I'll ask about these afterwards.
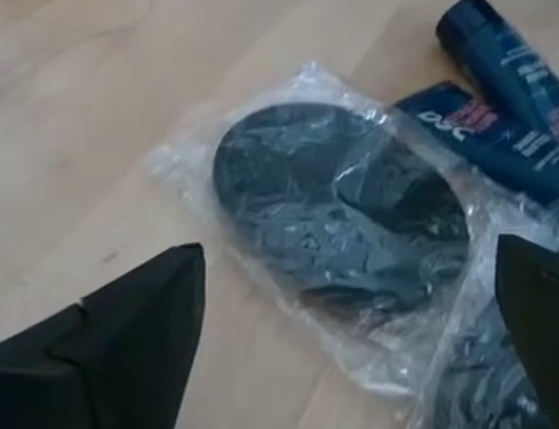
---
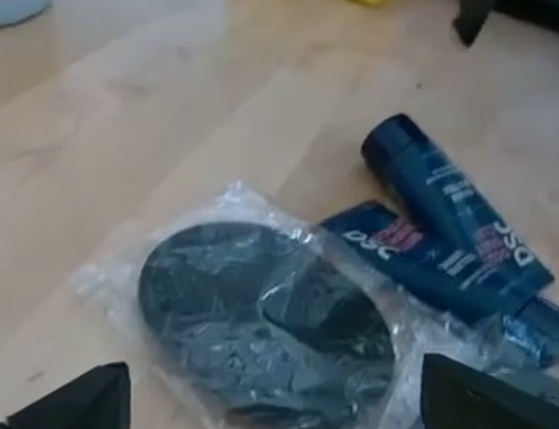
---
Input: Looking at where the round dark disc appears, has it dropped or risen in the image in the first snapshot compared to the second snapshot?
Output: risen
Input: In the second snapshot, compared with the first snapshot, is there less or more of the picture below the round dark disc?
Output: less
